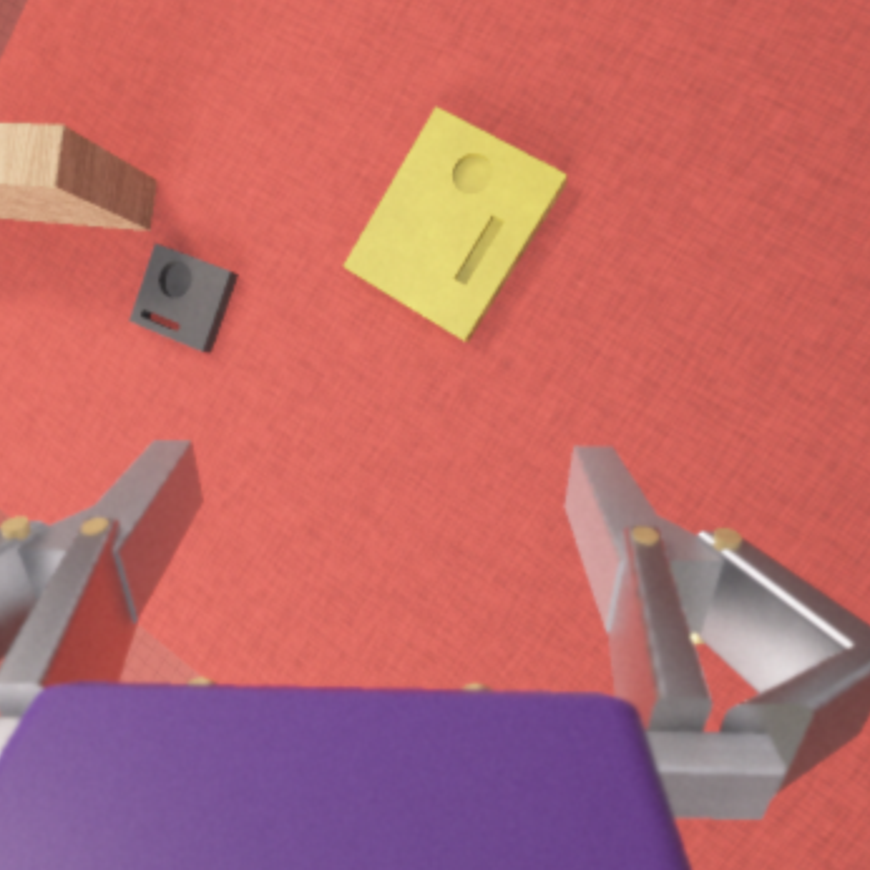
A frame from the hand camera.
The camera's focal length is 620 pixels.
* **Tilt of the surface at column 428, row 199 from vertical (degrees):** 90
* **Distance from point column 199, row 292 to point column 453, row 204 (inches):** 7.8
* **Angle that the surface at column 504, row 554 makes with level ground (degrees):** 0
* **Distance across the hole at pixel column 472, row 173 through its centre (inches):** 1.1
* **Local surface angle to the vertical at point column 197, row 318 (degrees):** 89
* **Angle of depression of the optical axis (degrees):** 77
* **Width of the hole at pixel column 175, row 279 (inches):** 1.1
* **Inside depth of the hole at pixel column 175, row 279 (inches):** 0.3
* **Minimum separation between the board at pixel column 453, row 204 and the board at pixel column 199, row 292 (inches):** 3.5
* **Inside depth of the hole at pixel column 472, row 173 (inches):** 0.2
